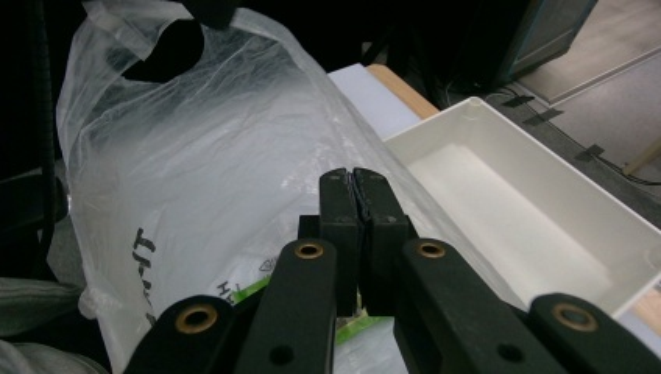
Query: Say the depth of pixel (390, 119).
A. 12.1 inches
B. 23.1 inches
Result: B
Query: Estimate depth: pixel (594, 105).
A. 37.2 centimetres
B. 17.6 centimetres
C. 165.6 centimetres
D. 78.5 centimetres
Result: C
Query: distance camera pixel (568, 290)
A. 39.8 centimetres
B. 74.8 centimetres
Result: A
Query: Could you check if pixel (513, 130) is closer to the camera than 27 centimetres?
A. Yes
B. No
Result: B
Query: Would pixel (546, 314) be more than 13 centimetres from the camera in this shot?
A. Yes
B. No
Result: B
